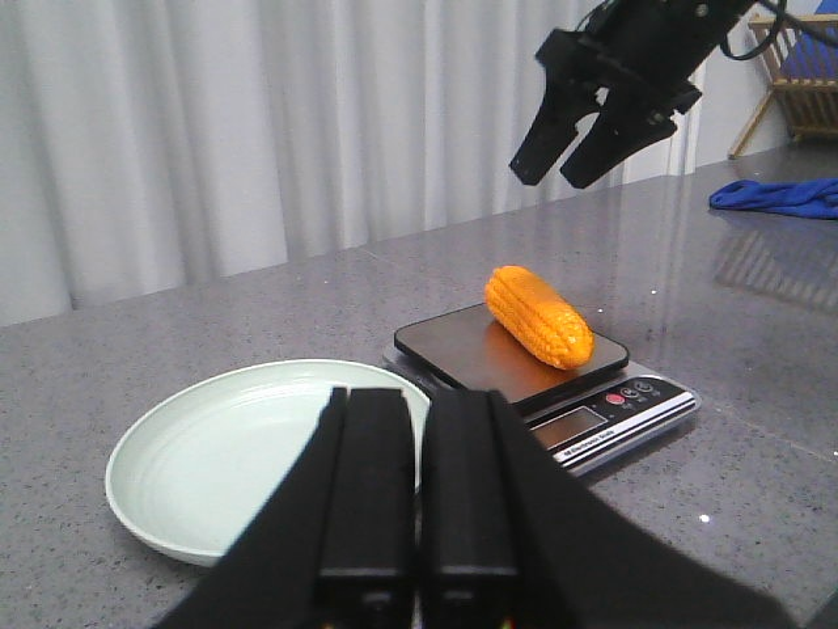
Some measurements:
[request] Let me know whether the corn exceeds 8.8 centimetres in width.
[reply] nope
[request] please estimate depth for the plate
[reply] ~40.9 centimetres
